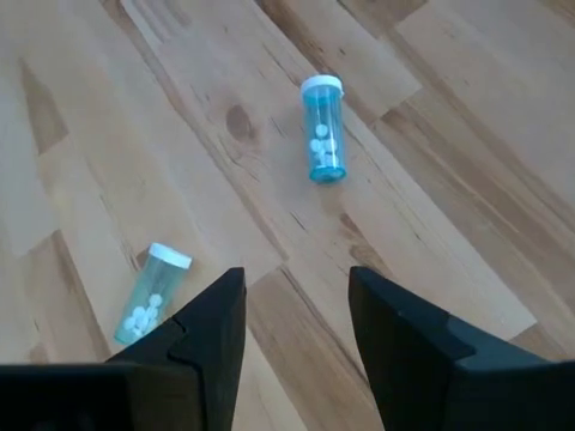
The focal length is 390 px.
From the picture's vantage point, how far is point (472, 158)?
0.757 ft

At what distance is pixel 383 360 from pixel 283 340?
0.148m

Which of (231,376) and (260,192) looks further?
(260,192)

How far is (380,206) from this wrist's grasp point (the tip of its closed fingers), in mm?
136

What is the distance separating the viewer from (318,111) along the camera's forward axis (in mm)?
244

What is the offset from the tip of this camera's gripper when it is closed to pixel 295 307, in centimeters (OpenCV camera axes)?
(0.0, 3.5, 11.8)

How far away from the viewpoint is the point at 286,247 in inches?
9.39

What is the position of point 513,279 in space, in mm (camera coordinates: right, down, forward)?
(118, 34, 209)

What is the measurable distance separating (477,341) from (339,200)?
0.177 metres

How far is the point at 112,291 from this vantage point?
0.834 ft

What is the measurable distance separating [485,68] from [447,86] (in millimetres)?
25

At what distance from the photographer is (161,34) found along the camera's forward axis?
0.310 meters

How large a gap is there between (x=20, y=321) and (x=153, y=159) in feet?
0.487

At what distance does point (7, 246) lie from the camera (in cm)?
28.3

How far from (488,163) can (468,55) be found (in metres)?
0.074

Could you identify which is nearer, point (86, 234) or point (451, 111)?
point (451, 111)

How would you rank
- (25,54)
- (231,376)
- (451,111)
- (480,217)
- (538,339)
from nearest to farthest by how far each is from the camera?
(231,376), (538,339), (480,217), (451,111), (25,54)

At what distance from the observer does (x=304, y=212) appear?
0.795ft

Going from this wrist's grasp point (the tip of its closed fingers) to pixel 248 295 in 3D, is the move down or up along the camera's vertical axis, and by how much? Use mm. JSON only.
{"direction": "down", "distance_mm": 30}

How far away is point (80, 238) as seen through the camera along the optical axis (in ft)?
0.890

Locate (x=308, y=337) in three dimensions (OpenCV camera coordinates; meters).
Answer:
(0.012, 0.069, 0.221)

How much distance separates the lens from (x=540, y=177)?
22.0 centimetres

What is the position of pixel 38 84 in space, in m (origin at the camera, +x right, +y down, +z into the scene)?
(-0.217, -0.115, 0.325)

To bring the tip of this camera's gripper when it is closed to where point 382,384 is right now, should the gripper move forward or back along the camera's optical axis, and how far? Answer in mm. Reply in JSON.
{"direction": "back", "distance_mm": 25}

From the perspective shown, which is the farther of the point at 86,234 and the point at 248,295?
the point at 86,234

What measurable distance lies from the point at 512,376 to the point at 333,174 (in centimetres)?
19.4

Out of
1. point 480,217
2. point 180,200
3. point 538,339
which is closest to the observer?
point 538,339
